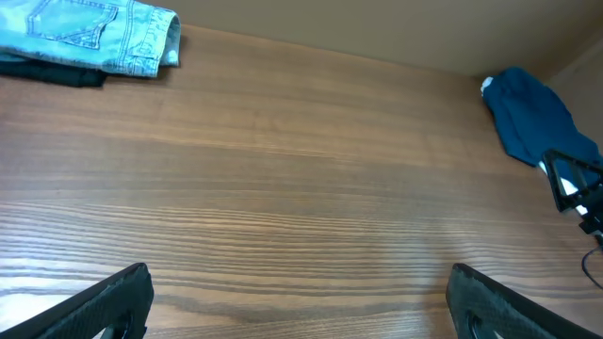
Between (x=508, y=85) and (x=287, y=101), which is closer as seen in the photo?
(x=287, y=101)

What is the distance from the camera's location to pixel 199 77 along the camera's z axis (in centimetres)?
60.1

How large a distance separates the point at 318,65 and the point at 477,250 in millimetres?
519

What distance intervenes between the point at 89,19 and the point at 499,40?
96.1 centimetres

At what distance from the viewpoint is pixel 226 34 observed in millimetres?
725

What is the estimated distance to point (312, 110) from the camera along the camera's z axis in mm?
626

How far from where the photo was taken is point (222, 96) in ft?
1.913

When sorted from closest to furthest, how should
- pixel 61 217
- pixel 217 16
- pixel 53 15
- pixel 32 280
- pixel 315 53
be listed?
pixel 32 280 → pixel 61 217 → pixel 53 15 → pixel 217 16 → pixel 315 53

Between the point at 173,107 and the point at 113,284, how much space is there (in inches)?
20.03

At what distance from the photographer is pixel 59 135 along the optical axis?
17.37 inches

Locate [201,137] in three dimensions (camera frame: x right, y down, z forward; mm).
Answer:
(-168, -55, 507)

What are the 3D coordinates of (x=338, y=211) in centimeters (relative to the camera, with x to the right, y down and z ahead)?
(5.7, 6.5, 48.4)

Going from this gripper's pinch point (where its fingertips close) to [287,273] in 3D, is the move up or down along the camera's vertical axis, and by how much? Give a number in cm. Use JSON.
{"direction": "down", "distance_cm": 10.1}

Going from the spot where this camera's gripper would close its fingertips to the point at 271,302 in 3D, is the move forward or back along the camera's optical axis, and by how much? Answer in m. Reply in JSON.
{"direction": "forward", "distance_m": 0.276}

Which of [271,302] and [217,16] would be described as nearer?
[271,302]

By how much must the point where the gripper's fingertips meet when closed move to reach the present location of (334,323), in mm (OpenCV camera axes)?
(41, 155, 279)

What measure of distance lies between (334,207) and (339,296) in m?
0.137

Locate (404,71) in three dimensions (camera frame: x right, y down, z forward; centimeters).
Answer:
(28.1, -27.4, 84.0)

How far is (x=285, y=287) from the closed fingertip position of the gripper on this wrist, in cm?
31.4

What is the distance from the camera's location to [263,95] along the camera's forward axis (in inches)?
24.30

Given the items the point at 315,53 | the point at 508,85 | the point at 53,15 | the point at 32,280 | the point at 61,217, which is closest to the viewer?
the point at 32,280

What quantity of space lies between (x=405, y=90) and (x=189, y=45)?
52.4cm

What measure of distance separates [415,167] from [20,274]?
602 mm

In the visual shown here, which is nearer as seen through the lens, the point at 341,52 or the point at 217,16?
the point at 217,16

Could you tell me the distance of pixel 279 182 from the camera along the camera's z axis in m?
0.490

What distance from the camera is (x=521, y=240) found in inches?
21.55

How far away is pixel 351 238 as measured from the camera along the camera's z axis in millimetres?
458
